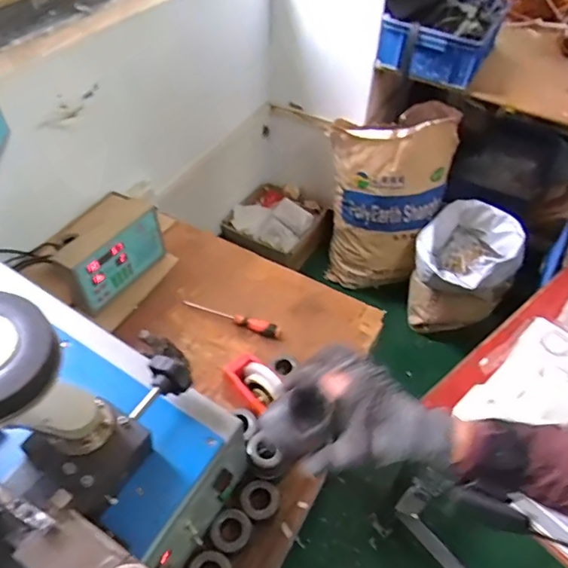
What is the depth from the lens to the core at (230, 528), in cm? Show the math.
Edges: (245, 514), (216, 548)
Actual size parallel to the image plane ≈ 6.9 cm
Apparent size = √((245 - 216)² + (548 - 514)²) = 45 px
Focal length ≈ 500 px
Depth = focal length · actual size / apparent size = 500 · 6.9 / 45 = 76.7 cm
